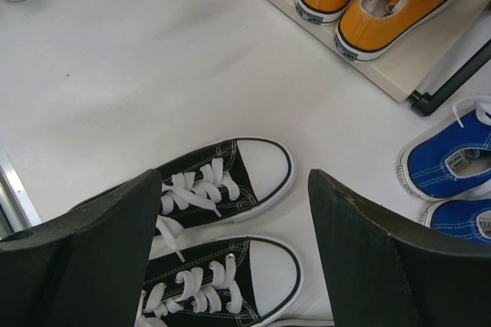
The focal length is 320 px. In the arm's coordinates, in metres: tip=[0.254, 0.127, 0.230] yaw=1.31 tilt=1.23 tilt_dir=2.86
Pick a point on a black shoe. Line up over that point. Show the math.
Black shoe: pixel (234, 281)
Going straight down, the gripper lands at: (225, 218)
Error right in the picture ≈ 0.009 m
Error up in the picture ≈ -0.058 m
Picture right, in the arm's axes = (cos(yaw), sin(yaw)) = (cos(1.31), sin(1.31)) = (0.258, 0.966)
Picture up, in the arm's axes = (-sin(yaw), cos(yaw)) = (-0.966, 0.258)
Move = error right × picture right + error up × picture up = 0.009 × (0.258, 0.966) + (-0.058) × (-0.966, 0.258) = (0.058, -0.006) m
Target = tip + move = (0.254, 0.127) + (0.058, -0.006) = (0.312, 0.121) m
Length of the move = √(0.058² + (-0.006)²) = 0.058 m
Lined up before moving (within 0.02 m)? 0.058 ≥ 0.02, so no
